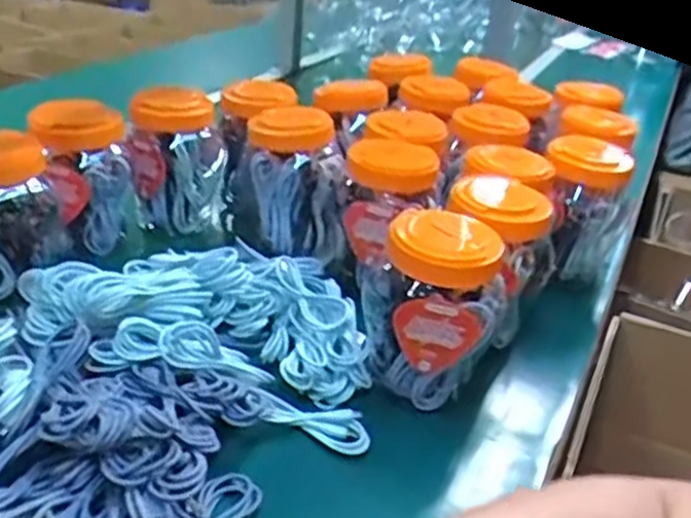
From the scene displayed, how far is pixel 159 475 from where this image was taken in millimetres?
472

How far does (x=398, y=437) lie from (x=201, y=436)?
0.185m

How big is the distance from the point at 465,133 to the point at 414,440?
1.348 feet

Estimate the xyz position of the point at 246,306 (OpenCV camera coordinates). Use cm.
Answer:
(-9.5, 4.6, 69.7)

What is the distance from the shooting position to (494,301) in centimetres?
60.8

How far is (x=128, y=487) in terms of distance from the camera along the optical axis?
463 millimetres

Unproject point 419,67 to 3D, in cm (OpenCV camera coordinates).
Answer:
(10.0, -26.0, 98.4)

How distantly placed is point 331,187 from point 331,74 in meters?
1.002

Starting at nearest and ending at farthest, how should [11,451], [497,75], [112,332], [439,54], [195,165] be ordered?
[11,451], [112,332], [195,165], [497,75], [439,54]

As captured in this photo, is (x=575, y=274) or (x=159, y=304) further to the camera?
(x=575, y=274)

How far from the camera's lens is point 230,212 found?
982 millimetres

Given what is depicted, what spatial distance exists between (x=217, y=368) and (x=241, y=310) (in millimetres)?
105

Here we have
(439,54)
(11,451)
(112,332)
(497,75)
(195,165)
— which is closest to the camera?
(11,451)

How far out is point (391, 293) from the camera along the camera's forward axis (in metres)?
0.610

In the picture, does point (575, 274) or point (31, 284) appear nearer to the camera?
point (31, 284)

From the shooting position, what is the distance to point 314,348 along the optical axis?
657mm

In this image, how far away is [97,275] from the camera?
2.076 ft

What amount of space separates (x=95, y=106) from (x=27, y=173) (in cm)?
11.2

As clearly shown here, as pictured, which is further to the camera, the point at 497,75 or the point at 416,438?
the point at 497,75

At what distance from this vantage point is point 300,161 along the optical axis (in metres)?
0.783

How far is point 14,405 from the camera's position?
19.66 inches

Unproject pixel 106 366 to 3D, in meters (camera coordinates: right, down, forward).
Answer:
(-0.198, 0.089, 0.599)

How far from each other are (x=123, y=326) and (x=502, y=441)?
1.105 feet
